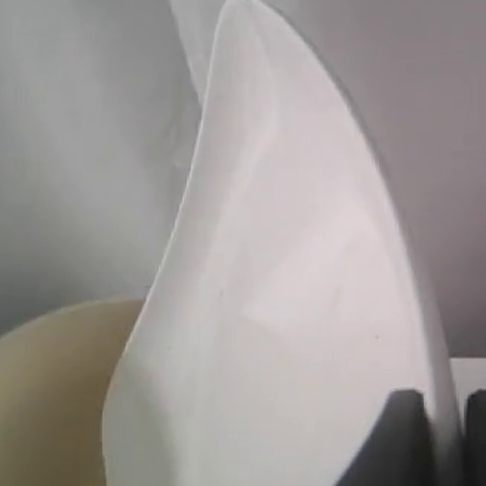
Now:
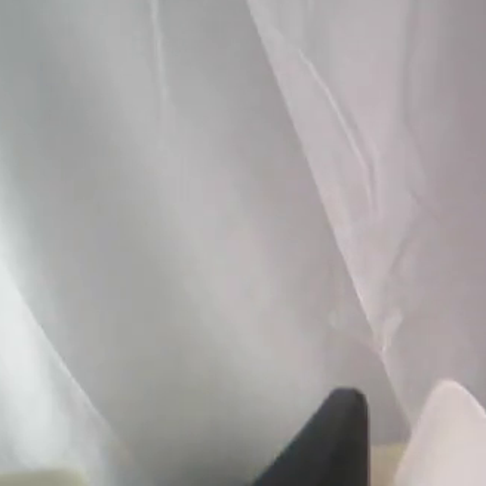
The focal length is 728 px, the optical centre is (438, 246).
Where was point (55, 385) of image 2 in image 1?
out of view
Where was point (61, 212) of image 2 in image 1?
out of view
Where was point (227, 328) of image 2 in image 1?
[48, 152]
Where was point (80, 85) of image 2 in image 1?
out of view
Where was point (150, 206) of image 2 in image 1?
out of view
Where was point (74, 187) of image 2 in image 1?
out of view
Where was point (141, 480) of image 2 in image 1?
out of view
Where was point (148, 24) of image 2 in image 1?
out of view
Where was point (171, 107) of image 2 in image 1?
out of view
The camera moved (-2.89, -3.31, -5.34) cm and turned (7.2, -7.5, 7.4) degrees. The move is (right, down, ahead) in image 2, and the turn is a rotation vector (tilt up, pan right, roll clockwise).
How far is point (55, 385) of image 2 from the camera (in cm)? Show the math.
In image 1: out of view, so can't triangulate
Depth by eye ≈ 60.6 cm
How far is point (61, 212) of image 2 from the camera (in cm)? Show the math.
In image 1: out of view, so can't triangulate
Depth by eye ≈ 51.4 cm
